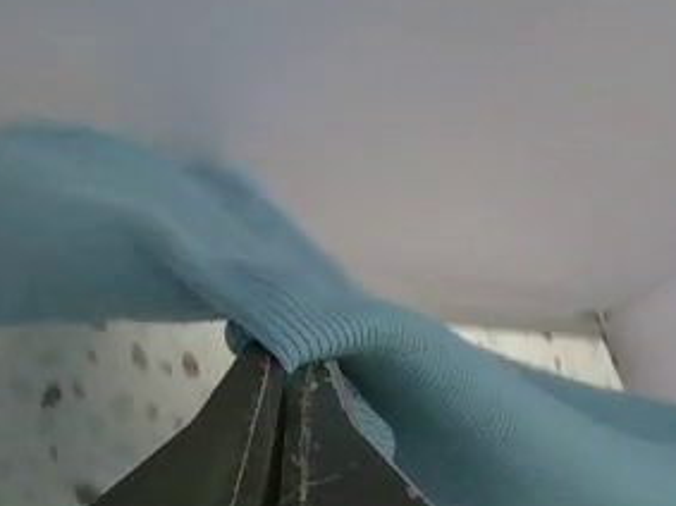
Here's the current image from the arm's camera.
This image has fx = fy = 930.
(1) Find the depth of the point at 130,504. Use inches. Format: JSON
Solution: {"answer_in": 3.3}
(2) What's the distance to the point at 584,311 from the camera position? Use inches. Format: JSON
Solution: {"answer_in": 41.1}
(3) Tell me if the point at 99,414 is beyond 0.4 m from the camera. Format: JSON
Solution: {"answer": true}
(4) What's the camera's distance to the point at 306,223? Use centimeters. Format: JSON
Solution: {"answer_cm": 72.9}
